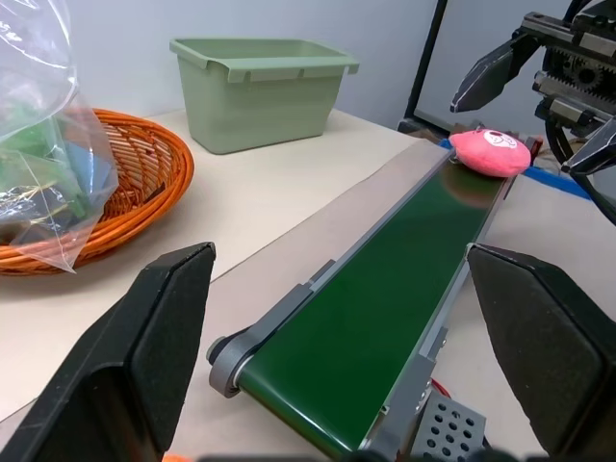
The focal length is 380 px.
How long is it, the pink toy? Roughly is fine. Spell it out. ten centimetres
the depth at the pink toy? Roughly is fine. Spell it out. forty-eight centimetres
